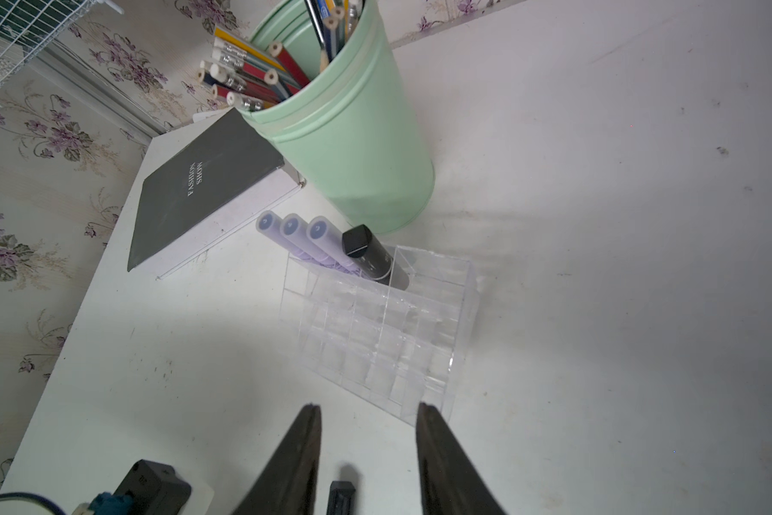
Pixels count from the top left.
Which side of the gripper jaws is the grey book on in the image, right or left?
left
Would the gripper be moving toward the organizer seen at x=381, y=338 if it shifted to the right?
Yes.
When the mint-green cup is moved to the grey book, does it go right or left in the photo?
left
do the fingertips overshoot the grey book when the gripper goes 0.7 metres forward?
Yes.
Which way in the image, up or down, should the robot move the grey book to put it at the organizer seen at x=381, y=338?
down
Relative to the camera, is the grey book closer or farther than the organizer seen at x=381, y=338?
farther
